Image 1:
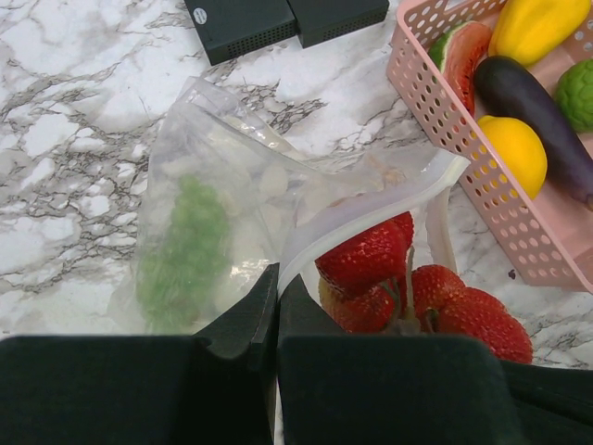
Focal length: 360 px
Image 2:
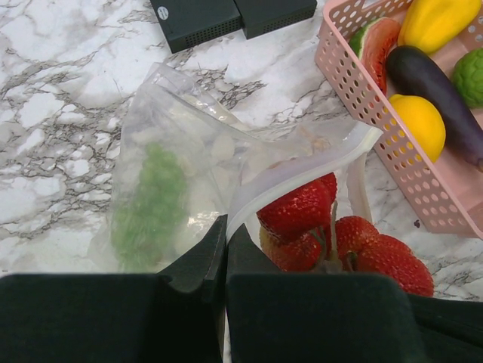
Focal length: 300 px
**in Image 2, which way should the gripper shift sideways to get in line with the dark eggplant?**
right

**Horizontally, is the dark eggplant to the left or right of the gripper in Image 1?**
right

